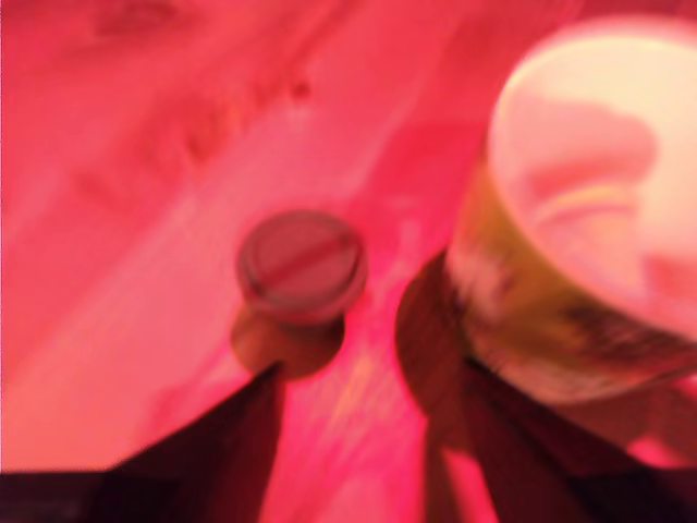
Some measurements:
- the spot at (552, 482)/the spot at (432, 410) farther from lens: the spot at (432, 410)
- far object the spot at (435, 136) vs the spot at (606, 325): the spot at (435, 136)
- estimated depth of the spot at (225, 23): 9.2 inches
